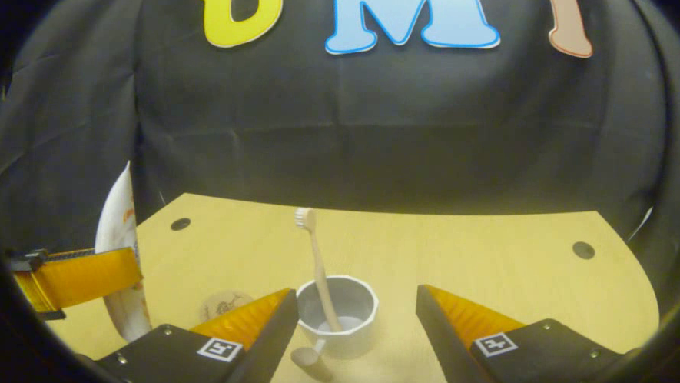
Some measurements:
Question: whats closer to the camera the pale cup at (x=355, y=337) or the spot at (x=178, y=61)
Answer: The pale cup at (x=355, y=337).

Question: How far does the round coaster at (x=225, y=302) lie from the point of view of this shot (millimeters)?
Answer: The round coaster at (x=225, y=302) sits about 295 millimeters away.

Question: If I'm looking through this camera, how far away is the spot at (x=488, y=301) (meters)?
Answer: It's roughly 0.258 meters from the lens.

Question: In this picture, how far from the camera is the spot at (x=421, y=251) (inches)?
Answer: The depth is 15.0 inches.

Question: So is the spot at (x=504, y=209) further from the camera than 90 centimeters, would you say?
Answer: No

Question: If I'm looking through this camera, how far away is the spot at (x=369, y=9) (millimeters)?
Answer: Approximately 376 millimeters.

